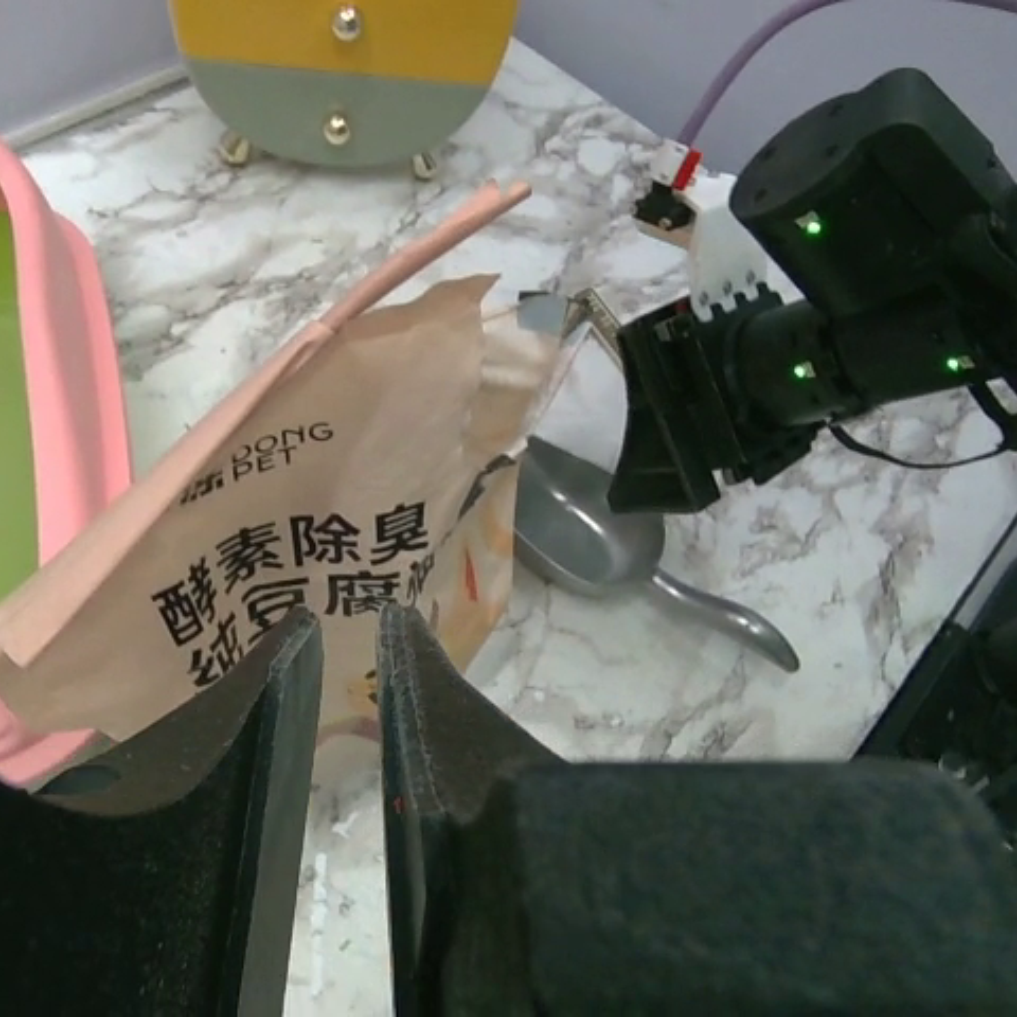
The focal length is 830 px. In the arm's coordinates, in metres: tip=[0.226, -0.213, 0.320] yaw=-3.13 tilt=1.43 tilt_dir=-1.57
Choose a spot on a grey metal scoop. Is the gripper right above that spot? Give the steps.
Grey metal scoop: pixel (585, 549)
Spot straight below the gripper: (293, 881)
Offset right in the picture ≈ 0.171 m
Offset up in the picture ≈ 0.194 m
Picture right, in the arm's axes = (cos(yaw), sin(yaw)) = (cos(-3.13), sin(-3.13)) = (-1.000, -0.012)
Picture up, in the arm's axes = (-sin(yaw), cos(yaw)) = (0.012, -1.000)
Move = offset right * picture right + offset up * picture up = 0.171 * (-1.000, -0.012) + 0.194 * (0.012, -1.000) = (-0.169, -0.196) m
Goal = tip + move = (0.226, -0.213) + (-0.169, -0.196) = (0.057, -0.409) m
Length of the move = sqrt((-0.169)^2 + (-0.196)^2) = 0.259 m
Lined up (within 0.02 m)? 0.259 >= 0.02, so no
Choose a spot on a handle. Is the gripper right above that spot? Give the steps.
Handle: pixel (746, 626)
Spot straight below the gripper: (293, 881)
Offset right in the picture ≈ 0.266 m
Offset up in the picture ≈ 0.146 m
Picture right, in the arm's axes = (cos(yaw), sin(yaw)) = (cos(-3.13), sin(-3.13)) = (-1.000, -0.012)
Picture up, in the arm's axes = (-sin(yaw), cos(yaw)) = (0.012, -1.000)
Move = offset right * picture right + offset up * picture up = 0.266 * (-1.000, -0.012) + 0.146 * (0.012, -1.000) = (-0.264, -0.149) m
Goal = tip + move = (0.226, -0.213) + (-0.264, -0.149) = (-0.038, -0.362) m
Length of the move = sqrt((-0.264)^2 + (-0.149)^2) = 0.303 m
Lined up (within 0.02 m)? 0.303 >= 0.02, so no
